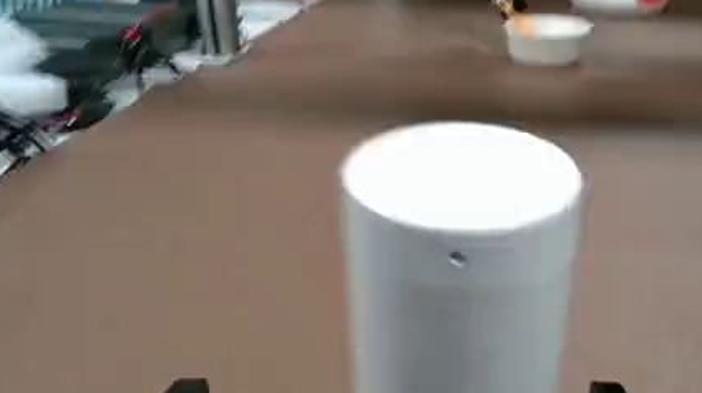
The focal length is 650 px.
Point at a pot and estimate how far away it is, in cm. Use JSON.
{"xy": [460, 324], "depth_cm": 16.3}
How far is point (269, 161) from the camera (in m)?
0.597
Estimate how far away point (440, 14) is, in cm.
118.4
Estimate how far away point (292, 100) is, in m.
0.752
